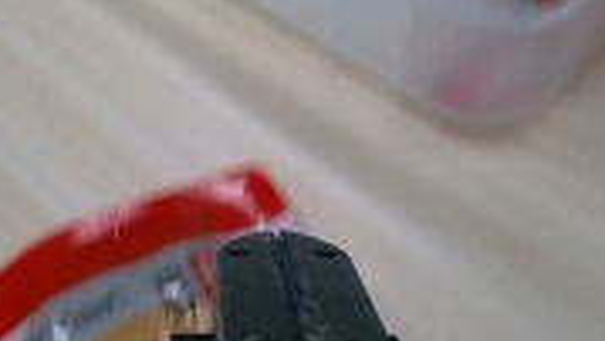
Q: Estimate the real-world distance between the surface at <221, 123> and the red-topped pouch at <69, 339>. [cm] Round it. Number only.
A: 8
Q: how far behind the surface at <113, 329>, depth-wise, is the surface at <258, 190>? [cm] Round it. Number only.
A: 3
Q: please estimate depth for the red-topped pouch at <69, 339>
[cm] Round it. Number only.
A: 17
Q: I want the depth gap: how far behind the surface at <495, 251> is the surface at <251, 55>? [cm] Round it. Number only.
A: 4
Q: Tell me: the surface at <150, 329> or the surface at <221, 123>, which is nearer the camera?
A: surface at <150, 329>
Q: What distance separates the surface at <485, 86> from the camera? [cm] Round it. Number only.
A: 19
